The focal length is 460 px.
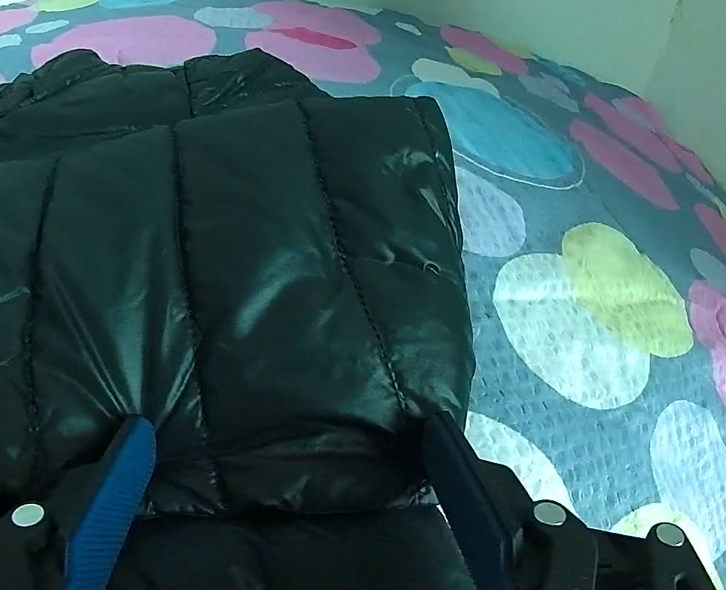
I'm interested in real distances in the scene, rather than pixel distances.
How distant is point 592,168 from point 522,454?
287 mm

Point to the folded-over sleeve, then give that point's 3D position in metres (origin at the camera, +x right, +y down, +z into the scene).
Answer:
[269,330], at (-0.025, 0.010, 0.120)

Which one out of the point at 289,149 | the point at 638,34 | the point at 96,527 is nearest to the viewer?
the point at 96,527

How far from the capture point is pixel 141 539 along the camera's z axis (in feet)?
0.28

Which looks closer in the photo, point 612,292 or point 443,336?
point 443,336

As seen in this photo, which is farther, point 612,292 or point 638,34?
point 638,34

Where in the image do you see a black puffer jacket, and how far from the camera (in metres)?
(136, 270), 0.122 metres

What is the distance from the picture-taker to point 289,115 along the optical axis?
0.17 meters

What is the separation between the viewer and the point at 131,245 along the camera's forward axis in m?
0.13

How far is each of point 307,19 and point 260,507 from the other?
1.505 ft

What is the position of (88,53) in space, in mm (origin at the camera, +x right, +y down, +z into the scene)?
(-156, -147, 206)

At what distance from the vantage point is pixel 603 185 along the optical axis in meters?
0.32

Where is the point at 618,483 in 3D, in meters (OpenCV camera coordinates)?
(0.099, 0.068, 0.141)

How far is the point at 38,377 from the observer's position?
0.09m

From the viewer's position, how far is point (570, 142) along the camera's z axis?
364 mm

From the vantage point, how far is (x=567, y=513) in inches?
2.88

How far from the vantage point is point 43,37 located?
0.28m

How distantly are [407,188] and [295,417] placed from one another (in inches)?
3.53

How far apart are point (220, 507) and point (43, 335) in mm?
67
